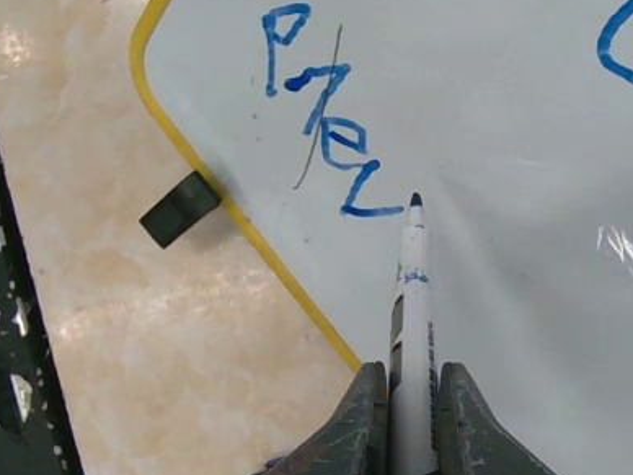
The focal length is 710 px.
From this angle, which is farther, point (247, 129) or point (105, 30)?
point (105, 30)

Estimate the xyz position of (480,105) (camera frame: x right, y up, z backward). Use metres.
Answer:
(0.041, 0.033, -0.174)

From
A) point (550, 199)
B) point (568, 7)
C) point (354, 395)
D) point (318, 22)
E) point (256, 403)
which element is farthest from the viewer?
point (256, 403)

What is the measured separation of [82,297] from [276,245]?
85 mm

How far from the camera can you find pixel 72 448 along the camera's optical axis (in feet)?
0.915

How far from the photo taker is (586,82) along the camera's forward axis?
155 millimetres

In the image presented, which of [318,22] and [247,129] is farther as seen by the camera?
[247,129]

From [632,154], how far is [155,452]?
0.678 feet

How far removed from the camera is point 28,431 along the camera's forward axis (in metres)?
0.279

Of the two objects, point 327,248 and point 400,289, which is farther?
point 327,248

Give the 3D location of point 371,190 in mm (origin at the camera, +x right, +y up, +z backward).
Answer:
(17, 14, -208)

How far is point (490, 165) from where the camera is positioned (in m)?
0.179

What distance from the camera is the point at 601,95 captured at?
154 millimetres

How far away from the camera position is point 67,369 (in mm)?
281

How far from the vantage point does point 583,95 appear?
0.156 meters

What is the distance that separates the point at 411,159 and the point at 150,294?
0.131 meters

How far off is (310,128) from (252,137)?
24 mm

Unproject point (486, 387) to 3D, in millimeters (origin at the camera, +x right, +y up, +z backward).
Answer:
(53, -46, -212)

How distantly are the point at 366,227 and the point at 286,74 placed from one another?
1.97 inches

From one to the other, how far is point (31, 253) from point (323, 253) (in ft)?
0.391

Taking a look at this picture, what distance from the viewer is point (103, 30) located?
11.38 inches

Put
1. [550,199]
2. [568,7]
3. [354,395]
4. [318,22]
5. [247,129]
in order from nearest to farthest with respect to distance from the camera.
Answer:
[354,395] → [568,7] → [550,199] → [318,22] → [247,129]

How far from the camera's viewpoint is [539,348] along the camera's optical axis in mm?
193
